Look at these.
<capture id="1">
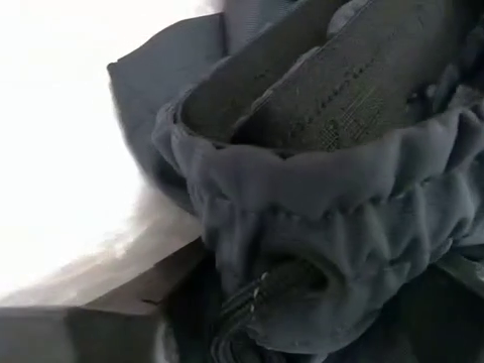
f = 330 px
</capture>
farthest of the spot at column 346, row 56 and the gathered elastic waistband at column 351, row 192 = spot at column 346, row 56
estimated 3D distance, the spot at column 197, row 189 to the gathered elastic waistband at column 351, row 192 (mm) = 33
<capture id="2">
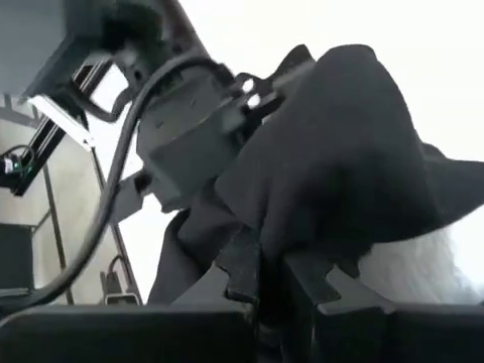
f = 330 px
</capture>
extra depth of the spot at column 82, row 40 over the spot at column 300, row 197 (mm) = 40
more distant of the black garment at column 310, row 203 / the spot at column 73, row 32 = spot at column 73, row 32
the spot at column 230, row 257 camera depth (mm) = 78
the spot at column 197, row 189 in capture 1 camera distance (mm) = 74
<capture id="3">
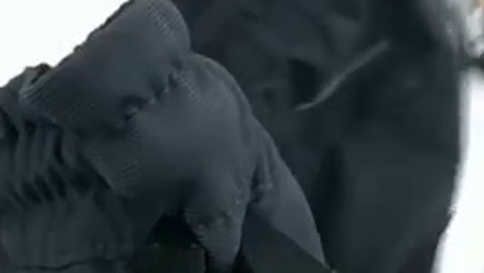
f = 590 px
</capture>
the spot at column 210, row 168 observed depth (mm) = 96
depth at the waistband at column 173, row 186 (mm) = 94
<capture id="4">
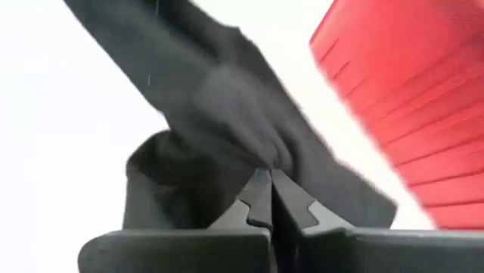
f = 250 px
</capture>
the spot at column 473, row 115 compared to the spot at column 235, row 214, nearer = spot at column 235, row 214
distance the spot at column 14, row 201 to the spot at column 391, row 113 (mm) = 394
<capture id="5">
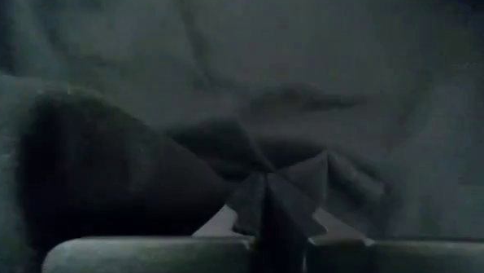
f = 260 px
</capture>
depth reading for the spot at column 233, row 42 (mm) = 134
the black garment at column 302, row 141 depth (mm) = 121
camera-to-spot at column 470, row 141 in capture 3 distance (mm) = 546
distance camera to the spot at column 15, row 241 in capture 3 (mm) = 115
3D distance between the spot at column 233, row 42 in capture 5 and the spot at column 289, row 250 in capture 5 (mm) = 102
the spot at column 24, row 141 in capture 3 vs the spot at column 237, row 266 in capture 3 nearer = spot at column 237, row 266 in capture 3
